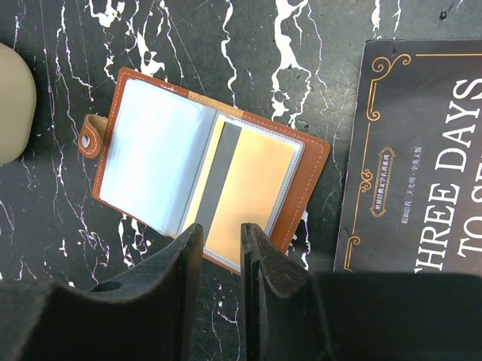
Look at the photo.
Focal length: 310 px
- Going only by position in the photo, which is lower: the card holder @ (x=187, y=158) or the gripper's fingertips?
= the gripper's fingertips
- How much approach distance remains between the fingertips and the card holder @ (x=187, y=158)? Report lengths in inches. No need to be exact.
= 3
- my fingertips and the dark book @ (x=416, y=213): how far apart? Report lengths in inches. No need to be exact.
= 4
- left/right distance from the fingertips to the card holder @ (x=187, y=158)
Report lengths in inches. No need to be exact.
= left 1
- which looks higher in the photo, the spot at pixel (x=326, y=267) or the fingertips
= the fingertips
